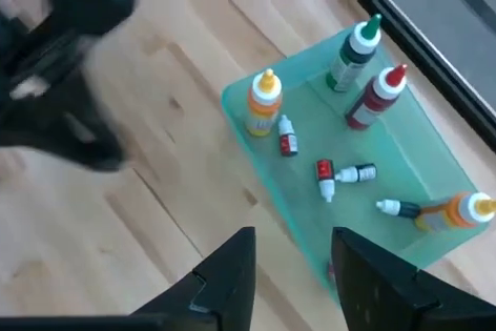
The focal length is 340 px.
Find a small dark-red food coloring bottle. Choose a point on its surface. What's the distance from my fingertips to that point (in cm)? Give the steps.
Where the fingertips would meet: pixel (300, 246), depth ≈ 10.9 cm
Small dark-red food coloring bottle: pixel (386, 85), depth ≈ 32.8 cm
Forward = object depth - fingertip depth = 32.8 - 10.9 = 21.9 cm
Right of the fingertips ≈ 10.4 cm
Down from the fingertips ≈ -11.7 cm
Distance = sqrt(forward^2 + right^2 + down^2) = sqrt(21.9^2 + 10.4^2 + (-11.7)^2) = 26.9 cm
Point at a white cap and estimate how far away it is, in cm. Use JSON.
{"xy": [285, 122], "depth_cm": 39.6}
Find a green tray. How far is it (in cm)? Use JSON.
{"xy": [422, 177], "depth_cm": 41.6}
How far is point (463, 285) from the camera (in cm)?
39.6
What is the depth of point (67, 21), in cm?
18.1
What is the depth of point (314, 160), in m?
0.408
